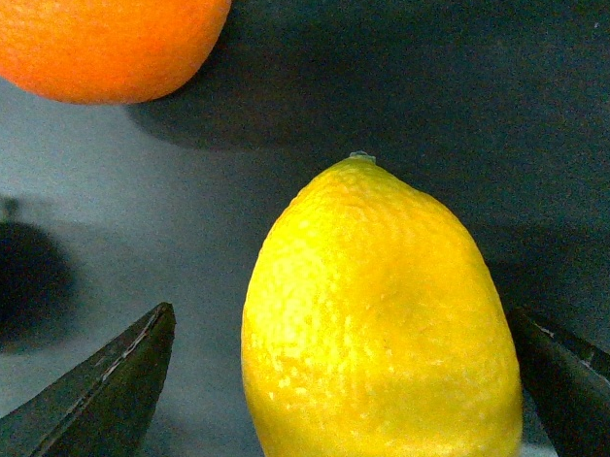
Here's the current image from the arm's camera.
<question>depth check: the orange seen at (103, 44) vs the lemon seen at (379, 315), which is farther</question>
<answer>orange</answer>
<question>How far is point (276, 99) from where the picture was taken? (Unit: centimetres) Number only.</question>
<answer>14.4</answer>
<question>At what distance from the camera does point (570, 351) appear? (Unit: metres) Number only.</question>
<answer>0.076</answer>
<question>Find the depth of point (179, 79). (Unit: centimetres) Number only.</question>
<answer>12.4</answer>
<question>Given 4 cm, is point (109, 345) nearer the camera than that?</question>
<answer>No</answer>
